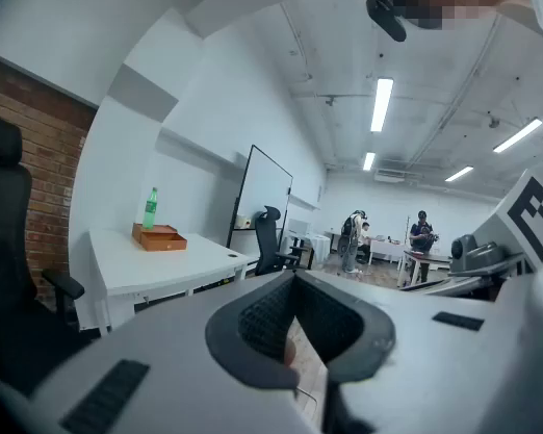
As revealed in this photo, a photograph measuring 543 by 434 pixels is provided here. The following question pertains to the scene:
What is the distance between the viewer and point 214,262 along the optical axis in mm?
831

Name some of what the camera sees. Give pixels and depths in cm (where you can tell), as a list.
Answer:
- box (160, 238)
- whiteboard (262, 192): 187.1 cm

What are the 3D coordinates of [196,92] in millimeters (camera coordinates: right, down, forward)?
(-631, -962, 968)

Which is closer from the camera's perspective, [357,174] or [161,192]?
[161,192]

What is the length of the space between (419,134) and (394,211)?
285.7 cm

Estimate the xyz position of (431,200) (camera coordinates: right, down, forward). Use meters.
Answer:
(5.471, -0.395, 3.828)

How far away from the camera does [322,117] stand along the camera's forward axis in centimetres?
263.3

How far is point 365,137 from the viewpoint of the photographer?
3.186 m

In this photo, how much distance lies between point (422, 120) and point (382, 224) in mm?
3579

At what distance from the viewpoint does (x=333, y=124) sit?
3028 mm

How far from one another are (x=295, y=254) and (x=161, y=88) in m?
2.098

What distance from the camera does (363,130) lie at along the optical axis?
291.9 cm

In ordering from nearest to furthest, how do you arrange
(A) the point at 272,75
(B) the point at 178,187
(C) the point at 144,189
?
(C) the point at 144,189 < (B) the point at 178,187 < (A) the point at 272,75

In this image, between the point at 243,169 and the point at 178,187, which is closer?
the point at 178,187

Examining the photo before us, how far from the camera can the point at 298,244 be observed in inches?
136.44

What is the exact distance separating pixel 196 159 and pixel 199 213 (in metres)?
0.520

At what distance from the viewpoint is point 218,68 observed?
1.032 meters

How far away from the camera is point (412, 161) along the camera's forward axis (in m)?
3.402
